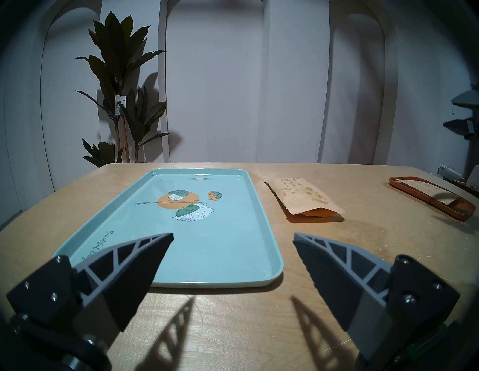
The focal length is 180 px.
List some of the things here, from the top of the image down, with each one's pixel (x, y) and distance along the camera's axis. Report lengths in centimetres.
green potted plant: [116, 44]; 87.3 cm
beige paper packet: [298, 195]; 29.8 cm
light blue tray: [224, 237]; 22.2 cm

